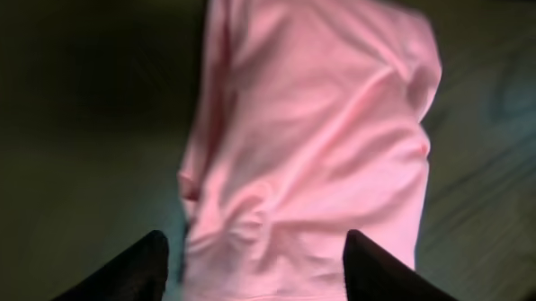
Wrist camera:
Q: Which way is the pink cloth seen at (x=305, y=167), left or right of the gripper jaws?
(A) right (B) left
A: A
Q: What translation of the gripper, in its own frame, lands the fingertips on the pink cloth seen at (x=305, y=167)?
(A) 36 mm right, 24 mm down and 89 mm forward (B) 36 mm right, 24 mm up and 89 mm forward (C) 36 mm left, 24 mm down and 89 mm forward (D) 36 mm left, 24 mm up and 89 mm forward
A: A
